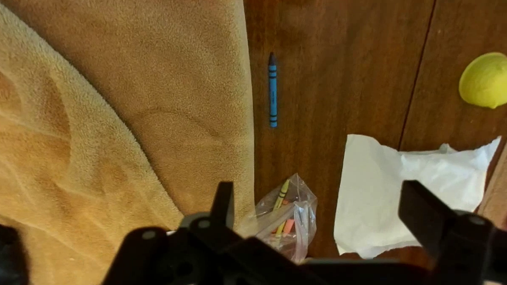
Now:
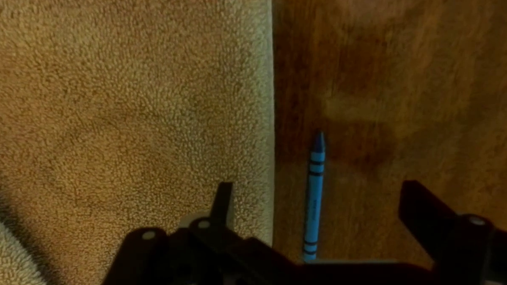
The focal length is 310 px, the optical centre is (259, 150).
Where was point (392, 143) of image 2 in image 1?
[311, 58]
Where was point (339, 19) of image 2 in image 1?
out of view
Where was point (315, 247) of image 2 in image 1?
[275, 118]
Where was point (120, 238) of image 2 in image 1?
[174, 121]
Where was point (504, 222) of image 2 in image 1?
[373, 97]
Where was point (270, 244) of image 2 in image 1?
[253, 118]
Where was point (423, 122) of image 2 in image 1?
[325, 46]
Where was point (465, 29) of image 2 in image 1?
out of view
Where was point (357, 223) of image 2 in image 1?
[297, 103]
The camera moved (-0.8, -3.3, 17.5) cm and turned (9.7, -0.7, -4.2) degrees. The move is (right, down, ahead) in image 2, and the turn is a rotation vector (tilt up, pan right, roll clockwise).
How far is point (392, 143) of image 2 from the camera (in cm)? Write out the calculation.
In image 1: (311, 58)
Lens distortion: small
Corrected for the turn = (311, 58) rotated by (-9.7, 0.7, 4.2) degrees = (318, 117)
Shift in x = 318 - 392 = -74 px
Pixels from centre = 318 - 259 = 59 px
Depth = (focal length * move right - pixels from centre * move ahead) / shift = (310 * (-0.8) - 59 * 17.5) / (-74) = (-248 - 1032.5) / (-74) = -1280.5 / (-74) = 17.3 cm
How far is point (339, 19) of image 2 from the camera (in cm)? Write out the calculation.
In image 1: out of view, so can't triangulate
Depth ≈ 15.4 cm
